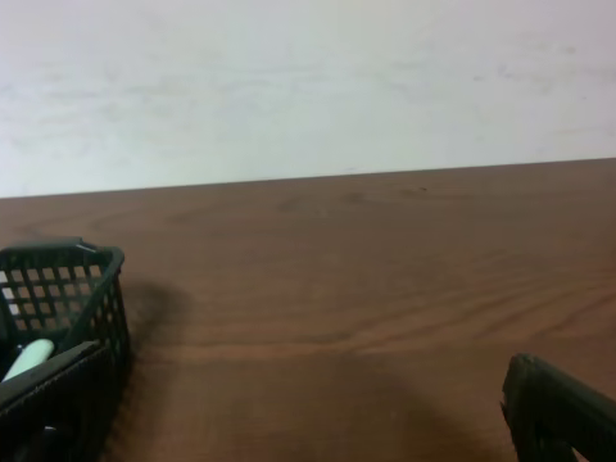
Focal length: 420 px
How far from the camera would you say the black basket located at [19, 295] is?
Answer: 0.324 m
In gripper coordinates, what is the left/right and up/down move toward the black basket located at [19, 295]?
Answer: Left by 0.225 m; down by 0.111 m
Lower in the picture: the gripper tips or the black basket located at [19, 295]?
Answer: The gripper tips
